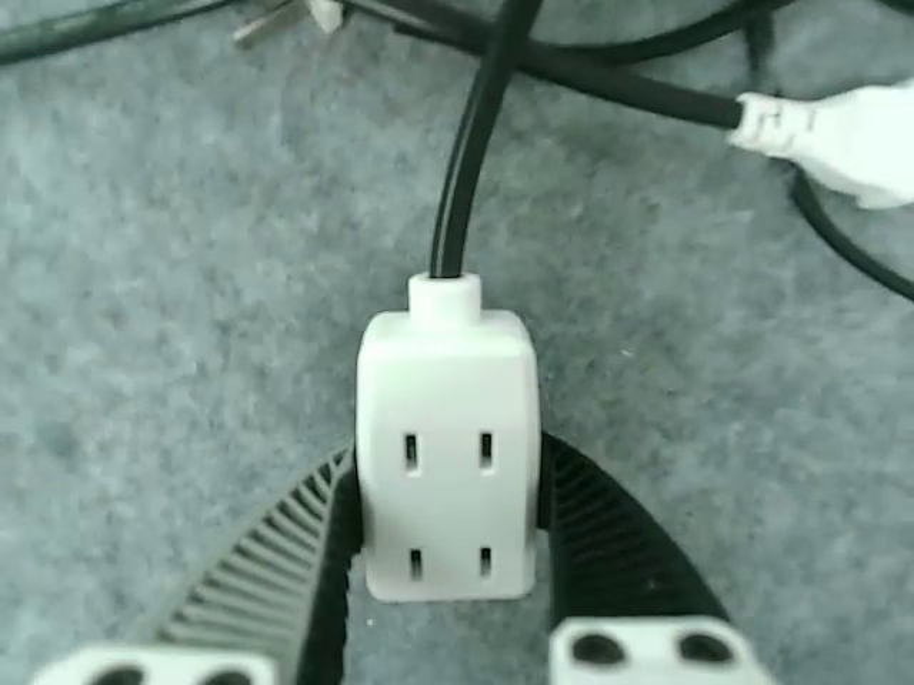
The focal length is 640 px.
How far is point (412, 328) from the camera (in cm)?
10.8
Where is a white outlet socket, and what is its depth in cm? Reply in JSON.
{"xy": [450, 457], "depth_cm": 10.6}
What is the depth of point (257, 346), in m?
0.128
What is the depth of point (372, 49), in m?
0.125
